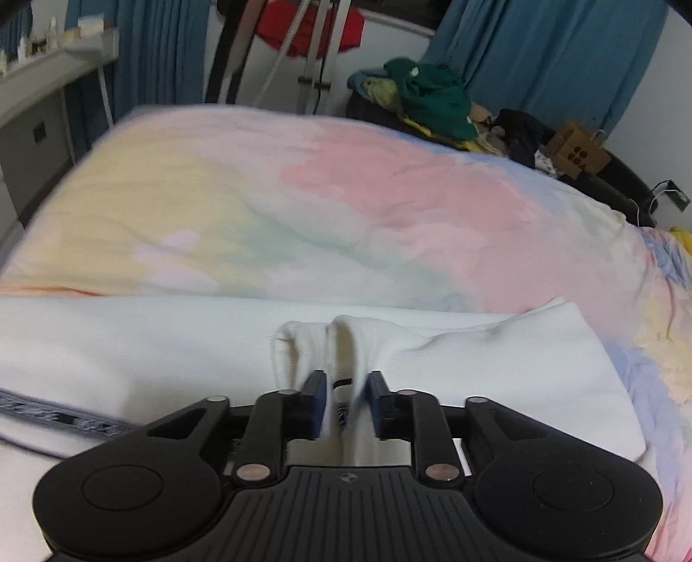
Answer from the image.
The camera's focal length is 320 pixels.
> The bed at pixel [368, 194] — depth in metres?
0.368m
